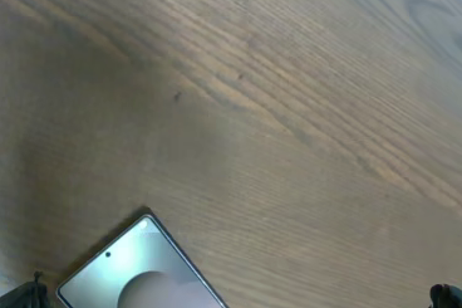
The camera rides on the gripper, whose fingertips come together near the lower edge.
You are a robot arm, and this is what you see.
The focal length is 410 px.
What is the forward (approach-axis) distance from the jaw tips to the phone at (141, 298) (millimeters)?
Looks like 146 millimeters.
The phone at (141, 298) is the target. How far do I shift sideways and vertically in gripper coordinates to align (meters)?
Move 0.078 meters left and 0.141 meters down.
